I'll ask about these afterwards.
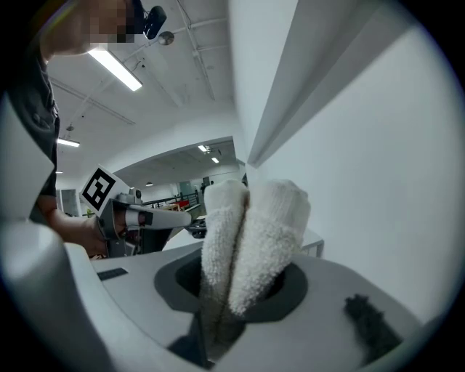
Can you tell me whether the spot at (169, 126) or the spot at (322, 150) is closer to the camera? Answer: The spot at (322, 150)
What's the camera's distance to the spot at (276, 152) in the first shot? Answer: Around 3.0 feet
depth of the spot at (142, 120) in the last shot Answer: Around 7.5 feet
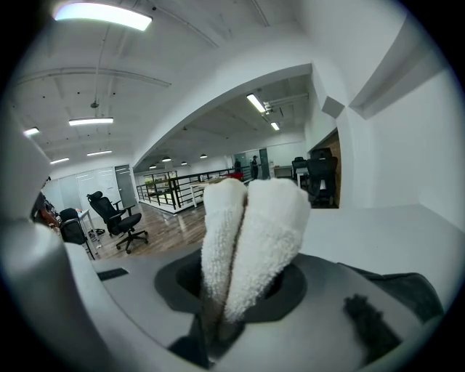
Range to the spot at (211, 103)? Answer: Around 5.0 feet
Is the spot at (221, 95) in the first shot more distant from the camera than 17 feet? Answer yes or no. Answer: No
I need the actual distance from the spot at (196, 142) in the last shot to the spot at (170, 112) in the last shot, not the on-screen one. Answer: Around 10.6 feet
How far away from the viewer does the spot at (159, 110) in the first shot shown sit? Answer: Around 7.4 feet
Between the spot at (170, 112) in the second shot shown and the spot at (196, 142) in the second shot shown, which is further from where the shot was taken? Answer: The spot at (196, 142) in the second shot shown
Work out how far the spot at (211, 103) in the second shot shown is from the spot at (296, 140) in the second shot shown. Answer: Around 15.9 feet
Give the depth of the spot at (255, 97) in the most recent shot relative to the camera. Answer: Around 8.0 feet
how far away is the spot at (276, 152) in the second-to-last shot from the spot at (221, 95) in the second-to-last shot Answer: Around 7.5 feet
